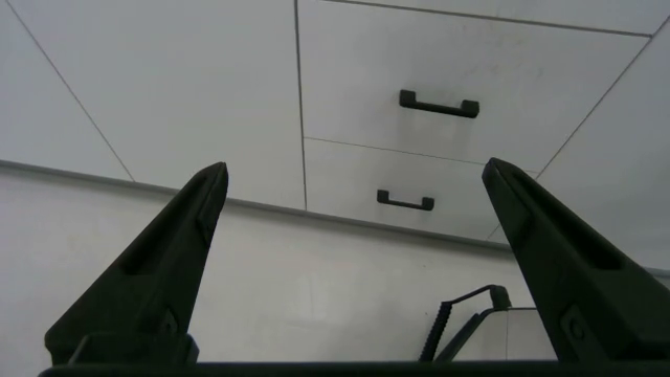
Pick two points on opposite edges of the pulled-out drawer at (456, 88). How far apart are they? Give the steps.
Real size ≈ 35.5 cm
Opposite edges: (301, 71), (593, 104)
Size in pixels = √((593 - 301)² + (104 - 71)²) = 294 px
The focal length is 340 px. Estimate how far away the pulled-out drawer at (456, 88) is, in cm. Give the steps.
Depth = focal length · real size / size in pixels = 340 · 35.5 / 294 = 41.1 cm
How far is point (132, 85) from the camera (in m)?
0.51
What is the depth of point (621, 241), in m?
0.61
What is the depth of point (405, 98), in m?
0.43
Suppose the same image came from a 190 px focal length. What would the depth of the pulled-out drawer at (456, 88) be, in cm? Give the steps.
Depth = focal length · real size / size in pixels = 190 · 35.5 / 294 = 22.9 cm
